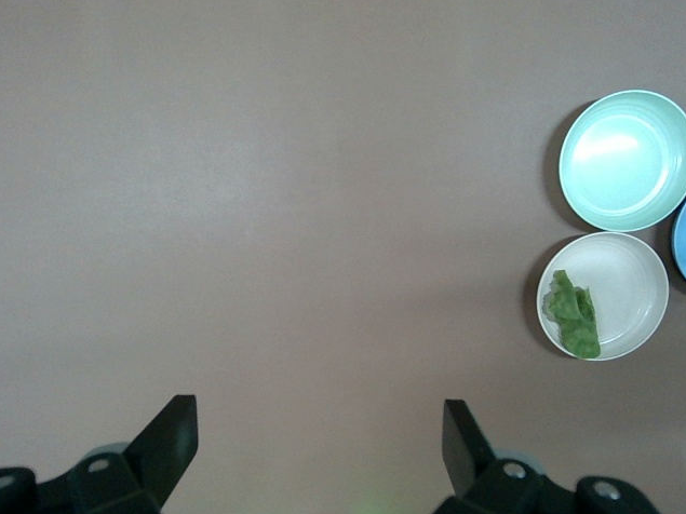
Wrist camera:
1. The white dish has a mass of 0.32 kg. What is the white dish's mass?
0.32 kg
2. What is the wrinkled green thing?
A leafy green, like lettuce
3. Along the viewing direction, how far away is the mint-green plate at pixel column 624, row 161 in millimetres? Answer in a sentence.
It's 605 mm away.
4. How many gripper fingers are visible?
Two gripper fingers are visible.
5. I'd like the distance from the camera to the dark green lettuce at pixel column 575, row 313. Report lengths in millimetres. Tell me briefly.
604 mm or so.
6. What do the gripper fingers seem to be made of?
Black plastic or metal
